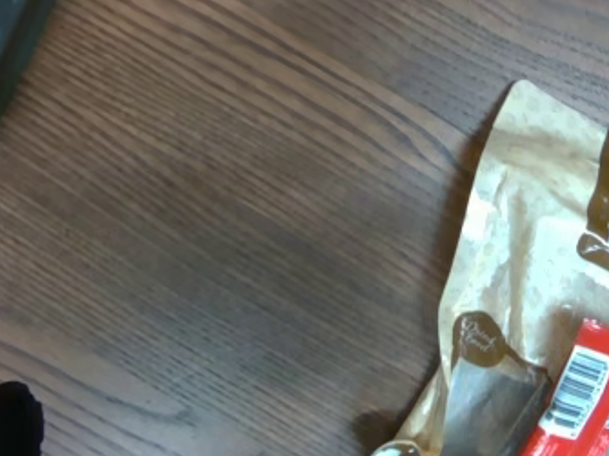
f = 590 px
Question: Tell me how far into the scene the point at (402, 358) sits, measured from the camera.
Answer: 25.3 centimeters.

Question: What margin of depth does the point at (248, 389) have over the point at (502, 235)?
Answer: 4.7 centimeters.

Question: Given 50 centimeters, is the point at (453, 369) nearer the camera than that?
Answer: Yes.

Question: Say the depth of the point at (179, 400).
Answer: 26.6 centimeters.

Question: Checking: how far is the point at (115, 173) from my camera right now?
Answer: 25.6 centimeters.

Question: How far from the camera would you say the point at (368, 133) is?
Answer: 24.2 centimeters.

